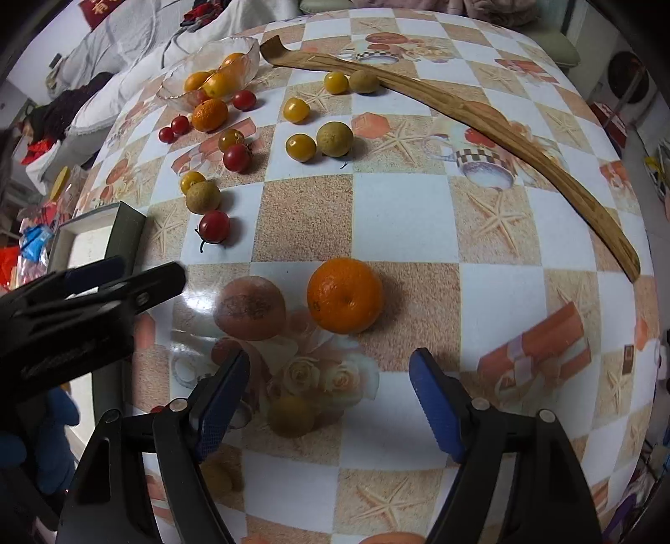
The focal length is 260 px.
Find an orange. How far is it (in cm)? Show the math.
Position in the image: (345, 291)
Opposite edges: (307, 295), (383, 295)
Apparent span = 383 - 307 = 76 px
Physical span ≈ 3.7 cm
Distance from the camera = focal length × physical span / apparent span = 260 × 3.7 / 76 = 12.7 cm
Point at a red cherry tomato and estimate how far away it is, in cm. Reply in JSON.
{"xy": [238, 155], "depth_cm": 16.7}
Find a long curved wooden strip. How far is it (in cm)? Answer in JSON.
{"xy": [466, 112], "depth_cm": 15.1}
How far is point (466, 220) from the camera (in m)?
0.145
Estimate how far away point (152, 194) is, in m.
0.203
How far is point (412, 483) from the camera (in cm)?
11.8
